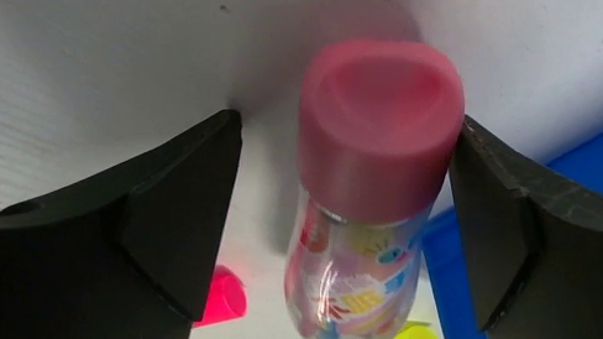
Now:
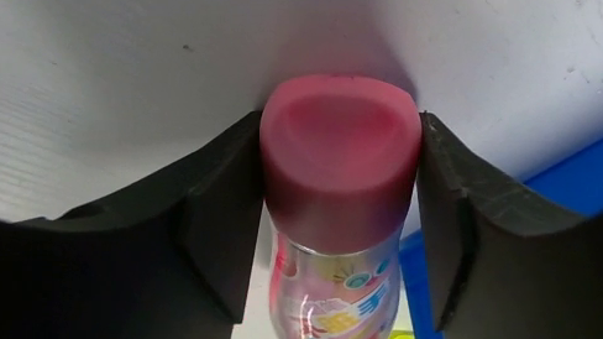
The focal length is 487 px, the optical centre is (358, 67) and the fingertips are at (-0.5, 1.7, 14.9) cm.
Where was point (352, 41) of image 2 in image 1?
[391, 6]
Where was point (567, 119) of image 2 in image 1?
[598, 95]
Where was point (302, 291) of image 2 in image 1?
[327, 267]
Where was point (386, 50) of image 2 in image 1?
[424, 16]
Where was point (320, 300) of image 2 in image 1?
[348, 276]
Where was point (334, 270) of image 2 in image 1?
[366, 243]
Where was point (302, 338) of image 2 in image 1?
[322, 320]
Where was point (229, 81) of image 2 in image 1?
[262, 46]
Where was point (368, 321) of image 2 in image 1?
[392, 300]
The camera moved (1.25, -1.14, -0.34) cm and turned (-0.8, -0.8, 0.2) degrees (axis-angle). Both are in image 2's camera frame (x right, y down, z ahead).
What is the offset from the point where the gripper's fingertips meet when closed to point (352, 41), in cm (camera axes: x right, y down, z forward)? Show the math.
In image 1: (391, 6)
Lens distortion: small
Without the rotation = (391, 6) rotated by (0.8, 0.8, -0.2) degrees = (398, -1)
Parallax in x = 398 - 352 = 46 px
Pixels from centre = 398 - 358 = 40 px
Depth = (focal length * move right - pixels from centre * move ahead) / parallax = (487 * 1.25 - 40 * (-0.34)) / 46 = (608.75 - (-13.6)) / 46 = 622.35 / 46 = 13.5 cm
Right of the camera = (x - centre x) * depth / focal length = (352 - 358) * 13.5 / 487 = -0.2 cm
Down from the camera = (y - centre y) * depth / focal length = (41 - 67) * 13.5 / 487 = -0.7 cm
From the fingertips = (right, down, depth) - fingertips = (-0.2, -0.7, 13.5) - (-0.5, 1.7, 14.9) = (0.3, -2.4, -1.4) cm
Would the fingertips close on that exact spot? no
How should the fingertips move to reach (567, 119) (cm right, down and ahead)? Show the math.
In image 1: (598, 95)
Lens distortion: small
Without the rotation = (598, 95) rotated by (0.8, 0.8, -0.2) degrees = (606, 88)
Parallax in x = 606 - 567 = 39 px
Pixels from centre = 606 - 358 = 248 px
Depth = (focal length * move right - pixels from centre * move ahead) / parallax = (487 * 1.25 - 248 * (-0.34)) / 39 = (608.75 - (-84.32)) / 39 = 693.07 / 39 = 17.8 cm
Right of the camera = (x - centre x) * depth / focal length = (567 - 358) * 17.8 / 487 = 7.6 cm
Down from the camera = (y - centre y) * depth / focal length = (119 - 67) * 17.8 / 487 = 1.9 cm
From the fingertips = (right, down, depth) - fingertips = (7.6, 1.9, 17.8) - (-0.5, 1.7, 14.9) = (8.1, 0.2, 2.9) cm
Would the fingertips close on that exact spot? no
